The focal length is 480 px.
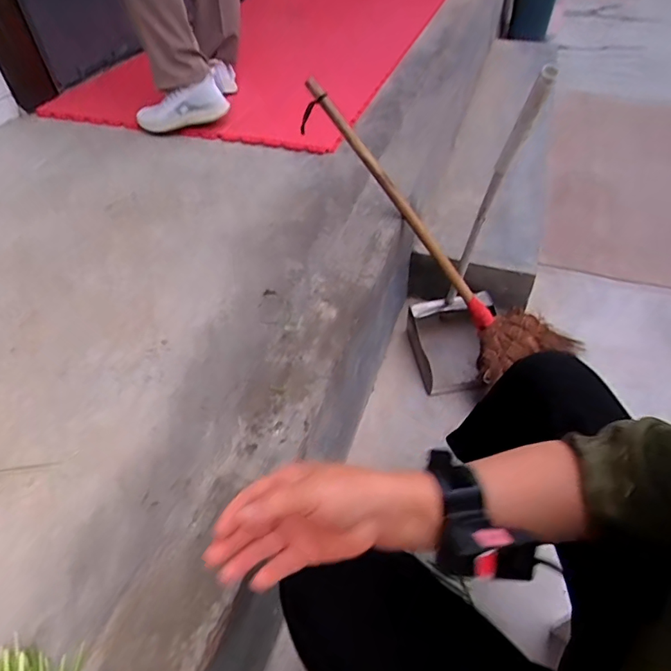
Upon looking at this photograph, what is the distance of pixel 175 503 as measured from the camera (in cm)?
59.4

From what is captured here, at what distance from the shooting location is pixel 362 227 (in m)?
0.998

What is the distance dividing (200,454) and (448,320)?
0.790m

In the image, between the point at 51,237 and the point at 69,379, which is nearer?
the point at 69,379

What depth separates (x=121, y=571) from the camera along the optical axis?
21.07 inches

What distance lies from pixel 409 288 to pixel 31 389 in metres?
0.920

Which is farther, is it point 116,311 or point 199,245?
point 199,245

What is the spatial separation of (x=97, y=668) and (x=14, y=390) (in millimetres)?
424

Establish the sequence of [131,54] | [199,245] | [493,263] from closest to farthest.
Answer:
[199,245] < [493,263] < [131,54]

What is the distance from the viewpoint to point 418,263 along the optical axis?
4.104 ft

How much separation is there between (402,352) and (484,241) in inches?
19.69

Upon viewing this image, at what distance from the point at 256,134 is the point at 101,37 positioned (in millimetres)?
874

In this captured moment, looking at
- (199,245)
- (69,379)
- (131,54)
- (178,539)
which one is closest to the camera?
(178,539)

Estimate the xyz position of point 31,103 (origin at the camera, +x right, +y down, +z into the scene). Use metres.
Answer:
(-0.950, -0.723, 1.511)

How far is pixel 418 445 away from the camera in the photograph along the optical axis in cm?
100.1

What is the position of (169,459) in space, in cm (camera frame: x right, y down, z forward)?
(-21.8, 16.4, 63.7)

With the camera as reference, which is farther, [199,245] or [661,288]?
[661,288]

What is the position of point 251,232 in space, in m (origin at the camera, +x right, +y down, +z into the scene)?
(-0.173, -0.212, 0.997)

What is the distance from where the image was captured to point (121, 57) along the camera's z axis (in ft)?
5.702

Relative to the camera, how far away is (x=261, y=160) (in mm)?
1161

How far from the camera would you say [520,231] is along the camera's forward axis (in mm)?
1473

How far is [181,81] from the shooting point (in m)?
1.242

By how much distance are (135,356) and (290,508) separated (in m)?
0.524
